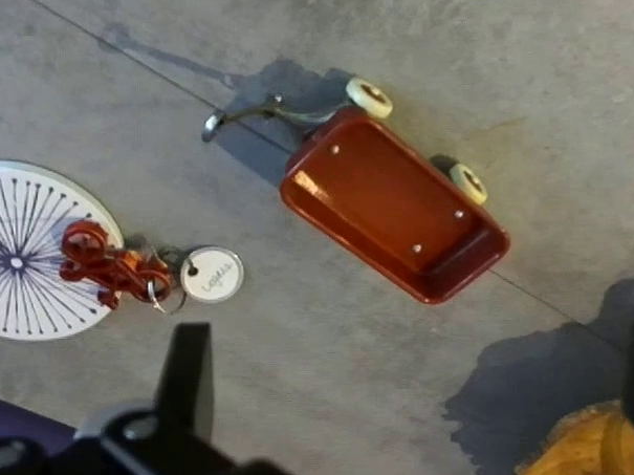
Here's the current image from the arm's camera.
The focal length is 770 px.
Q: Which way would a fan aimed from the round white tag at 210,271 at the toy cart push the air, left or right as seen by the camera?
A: right
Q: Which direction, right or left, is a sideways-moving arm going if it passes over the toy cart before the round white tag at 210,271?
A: left
